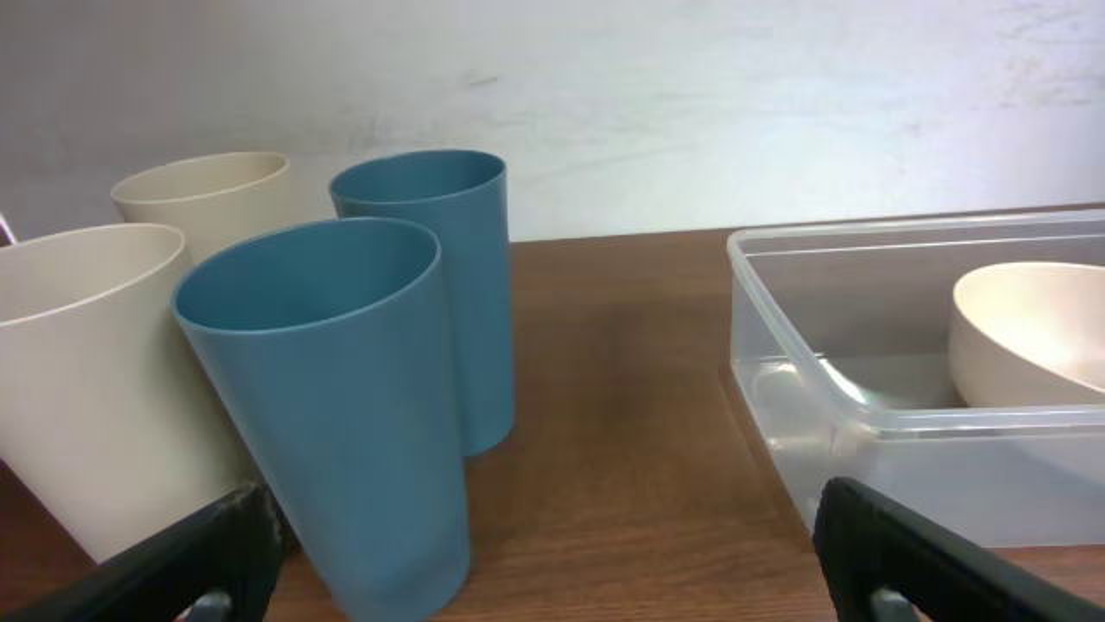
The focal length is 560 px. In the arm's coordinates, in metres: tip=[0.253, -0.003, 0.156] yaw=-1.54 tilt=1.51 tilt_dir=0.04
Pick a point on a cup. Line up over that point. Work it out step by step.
Cup: pixel (461, 213)
Where the gripper would land: below the image
Error right in the image ≈ -0.046 m
Error up in the image ≈ 0.195 m
Image right, in the arm's axes = (cos(yaw), sin(yaw)) = (cos(-1.54), sin(-1.54)) = (0.031, -1.000)
Image up, in the arm's axes = (-sin(yaw), cos(yaw)) = (1.000, 0.031)
Move = error right × image right + error up × image up = -0.046 × (0.031, -1.000) + 0.195 × (1.000, 0.031) = (0.194, 0.052) m
Target = tip + move = (0.253, -0.003) + (0.194, 0.052) = (0.447, 0.049) m
Distance to move = √(0.194² + 0.052²) = 0.201 m
Lined up already (within 0.02 m)? 0.201 ≥ 0.02, so no
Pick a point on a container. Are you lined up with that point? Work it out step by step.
Container: pixel (841, 285)
Where the gripper would land: below the image
Error right in the image ≈ 0.189 m
Error up in the image ≈ 0.273 m
Image right, in the arm's axes = (cos(yaw), sin(yaw)) = (cos(-1.54), sin(-1.54)) = (0.031, -1.000)
Image up, in the arm's axes = (-sin(yaw), cos(yaw)) = (1.000, 0.031)
Move = error right × image right + error up × image up = 0.189 × (0.031, -1.000) + 0.273 × (1.000, 0.031) = (0.279, -0.181) m
Target = tip + move = (0.253, -0.003) + (0.279, -0.181) = (0.532, -0.184) m
Distance to move = √(0.279² + (-0.181)²) = 0.333 m
Lined up (within 0.02 m)? 0.333 ≥ 0.02, so no
